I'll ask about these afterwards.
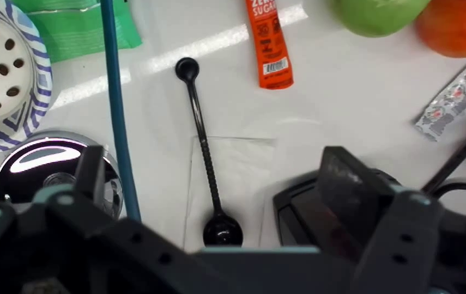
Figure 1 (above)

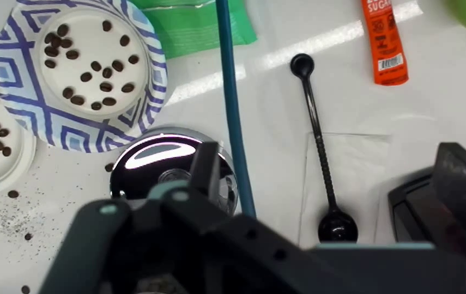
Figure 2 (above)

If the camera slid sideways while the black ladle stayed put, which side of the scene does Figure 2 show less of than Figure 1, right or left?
right

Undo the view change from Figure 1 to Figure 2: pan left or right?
right

